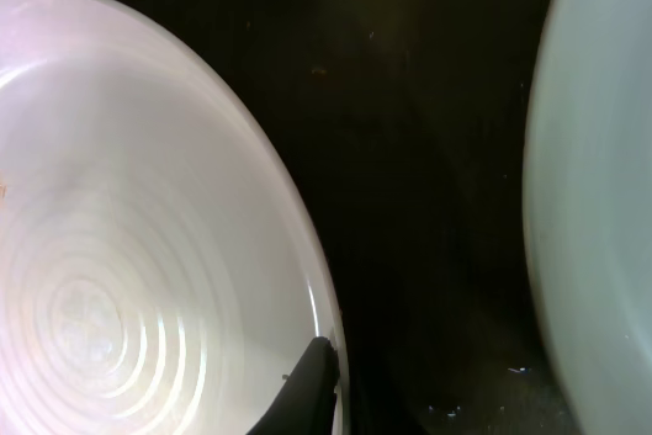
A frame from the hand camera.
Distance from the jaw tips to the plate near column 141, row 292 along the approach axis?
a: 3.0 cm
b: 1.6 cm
a

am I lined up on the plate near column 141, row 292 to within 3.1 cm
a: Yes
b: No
b

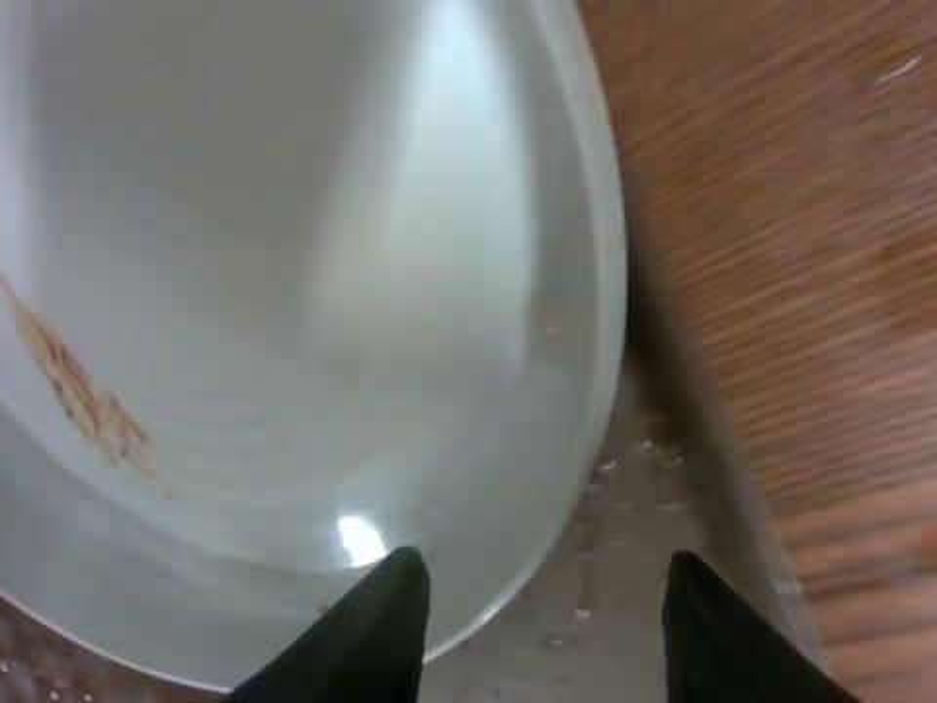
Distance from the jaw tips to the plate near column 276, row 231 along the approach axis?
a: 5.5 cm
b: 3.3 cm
a

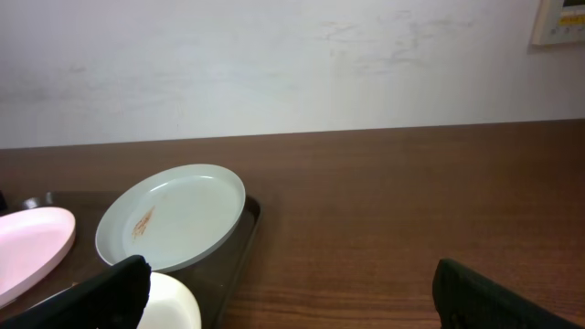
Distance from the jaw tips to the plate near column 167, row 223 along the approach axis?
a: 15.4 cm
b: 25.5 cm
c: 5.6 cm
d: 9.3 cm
b

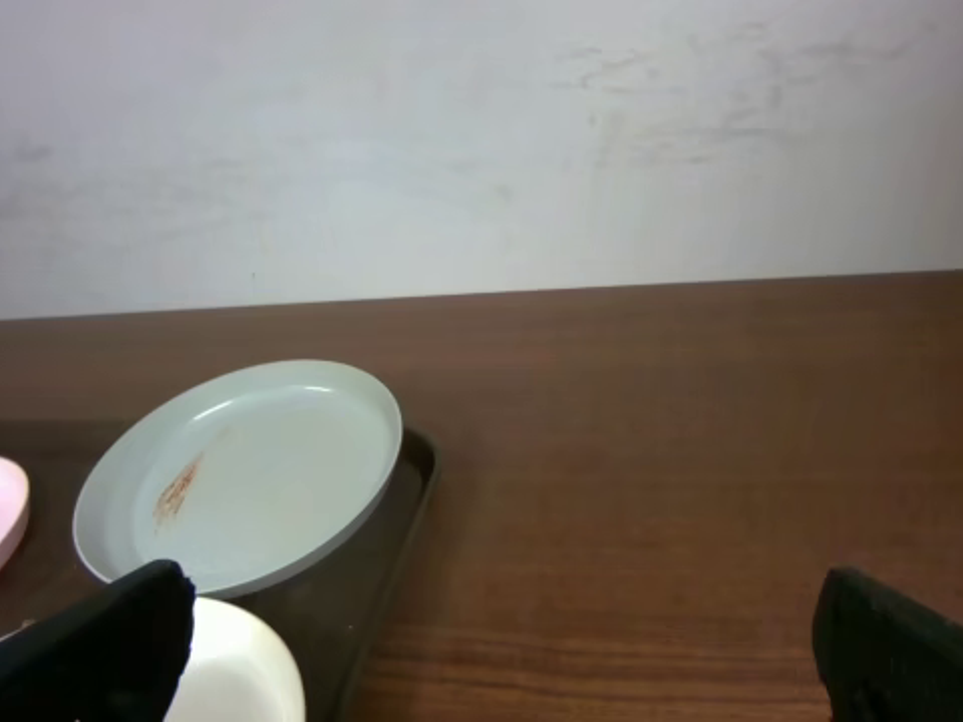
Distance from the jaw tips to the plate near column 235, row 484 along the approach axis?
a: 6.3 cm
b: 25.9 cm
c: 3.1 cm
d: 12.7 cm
b

